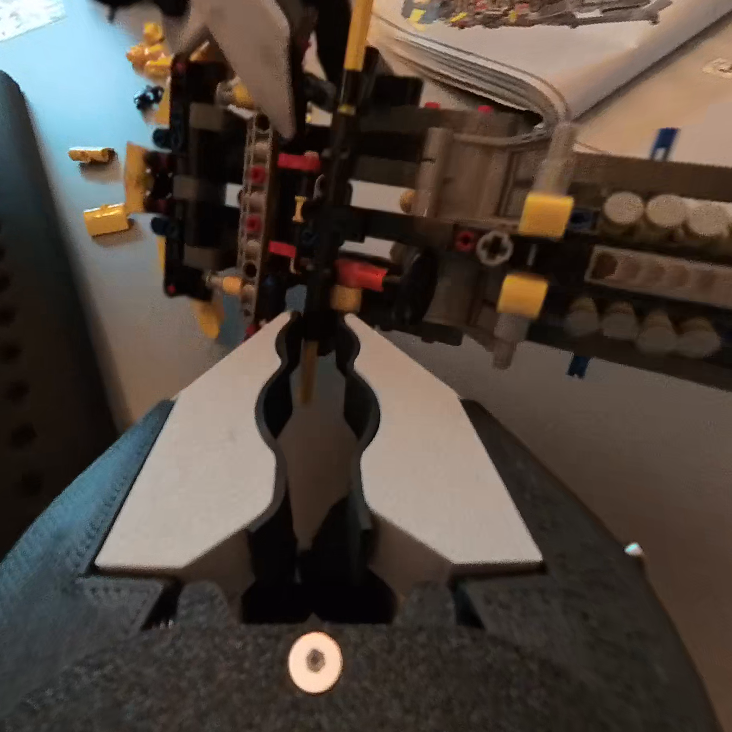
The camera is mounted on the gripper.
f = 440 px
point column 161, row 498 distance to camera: 0.071 m.
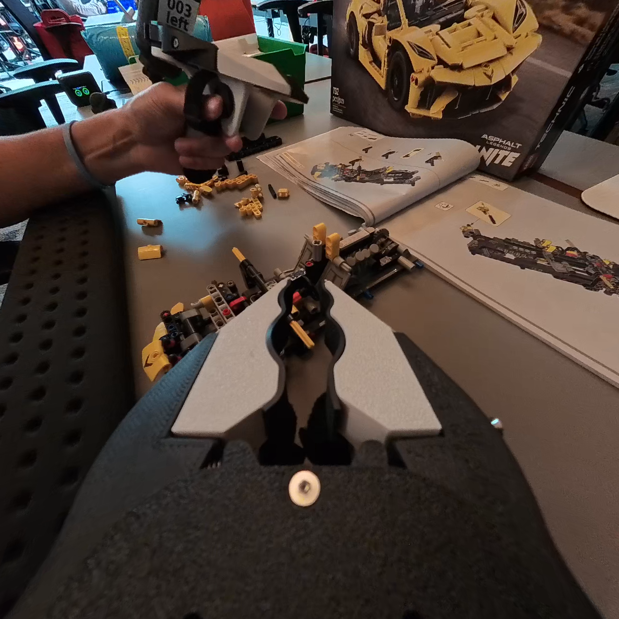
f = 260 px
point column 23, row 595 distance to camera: 0.115 m.
